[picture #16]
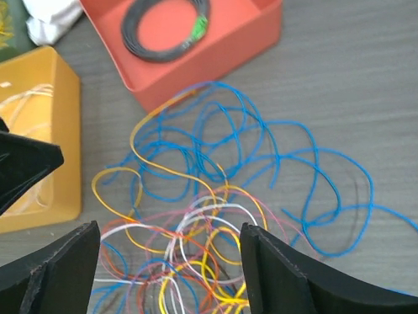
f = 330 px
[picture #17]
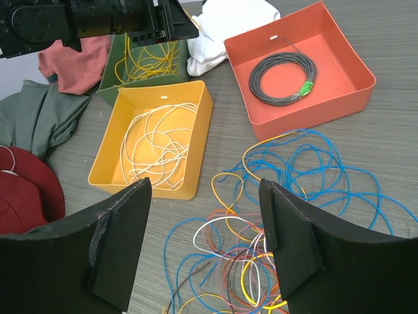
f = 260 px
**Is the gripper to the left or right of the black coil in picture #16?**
Right

